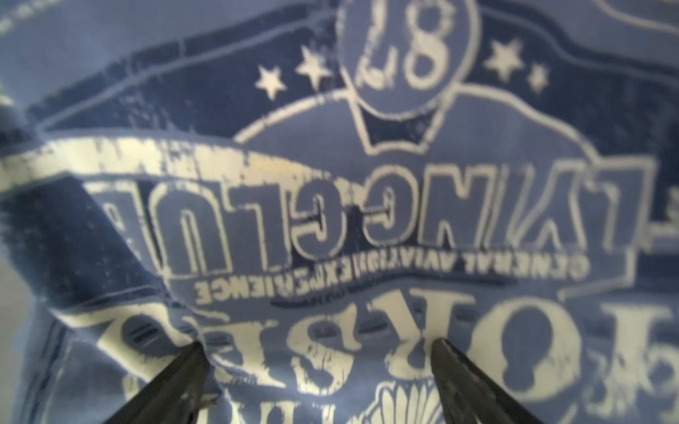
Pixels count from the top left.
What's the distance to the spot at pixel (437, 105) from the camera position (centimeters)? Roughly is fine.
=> Around 8 centimeters
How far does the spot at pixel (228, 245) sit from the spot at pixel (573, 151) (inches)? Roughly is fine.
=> Around 5 inches
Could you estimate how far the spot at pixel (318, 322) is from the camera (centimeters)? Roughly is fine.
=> Around 9 centimeters
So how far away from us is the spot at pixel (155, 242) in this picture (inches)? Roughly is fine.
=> Around 3 inches
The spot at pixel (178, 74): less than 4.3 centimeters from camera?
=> No
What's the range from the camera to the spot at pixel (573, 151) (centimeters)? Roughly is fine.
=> Around 9 centimeters
